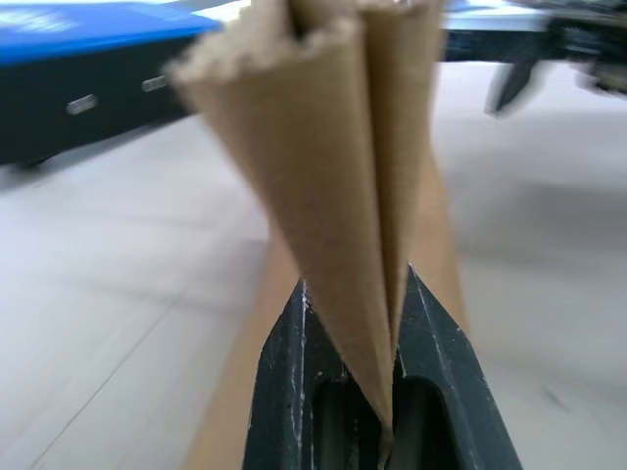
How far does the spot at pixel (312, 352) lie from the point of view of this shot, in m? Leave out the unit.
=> 0.063
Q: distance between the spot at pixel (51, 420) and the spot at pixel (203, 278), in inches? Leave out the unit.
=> 3.8
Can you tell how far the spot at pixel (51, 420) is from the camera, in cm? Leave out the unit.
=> 15.9
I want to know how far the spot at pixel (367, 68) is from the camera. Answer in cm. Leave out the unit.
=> 5.3
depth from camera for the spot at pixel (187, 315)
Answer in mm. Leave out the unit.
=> 203
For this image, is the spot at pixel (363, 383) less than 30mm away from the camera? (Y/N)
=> N
